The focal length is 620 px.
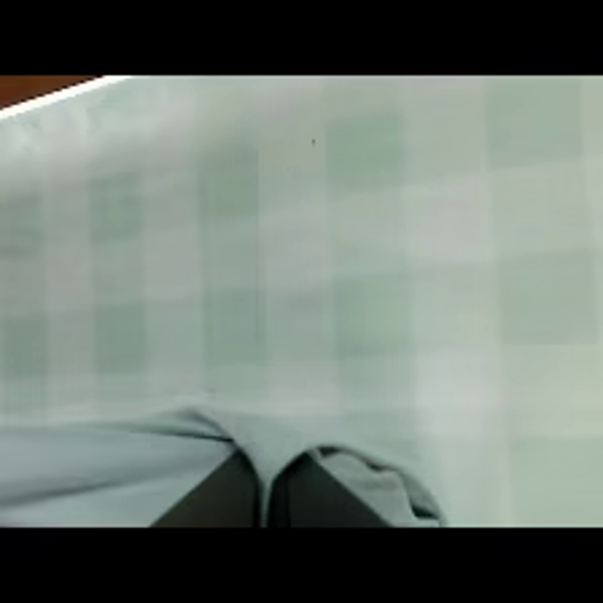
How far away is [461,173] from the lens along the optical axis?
0.29 m

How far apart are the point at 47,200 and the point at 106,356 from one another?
113 millimetres

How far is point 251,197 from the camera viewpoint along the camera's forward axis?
13.43 inches

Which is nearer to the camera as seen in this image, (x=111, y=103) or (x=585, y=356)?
(x=585, y=356)

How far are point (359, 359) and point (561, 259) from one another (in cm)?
10.3

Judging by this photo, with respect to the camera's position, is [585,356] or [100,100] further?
[100,100]

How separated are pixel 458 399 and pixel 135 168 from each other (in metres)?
0.23

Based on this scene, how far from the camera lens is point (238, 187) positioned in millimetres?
344

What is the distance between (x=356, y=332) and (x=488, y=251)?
0.07 m

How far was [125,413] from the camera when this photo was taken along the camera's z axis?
0.37 metres

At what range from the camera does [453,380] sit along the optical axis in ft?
0.96

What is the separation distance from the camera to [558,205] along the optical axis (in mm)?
276

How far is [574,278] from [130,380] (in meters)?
0.24

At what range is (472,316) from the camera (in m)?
0.29

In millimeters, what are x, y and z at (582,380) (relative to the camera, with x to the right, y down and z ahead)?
(140, 20, 271)

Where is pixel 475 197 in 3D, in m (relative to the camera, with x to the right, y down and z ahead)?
(0.101, -0.065, 0.292)

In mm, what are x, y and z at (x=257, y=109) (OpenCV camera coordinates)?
(-3, -125, 340)

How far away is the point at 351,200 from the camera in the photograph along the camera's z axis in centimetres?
31.7

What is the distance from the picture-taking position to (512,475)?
0.28 meters

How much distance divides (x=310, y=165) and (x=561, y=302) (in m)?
0.14
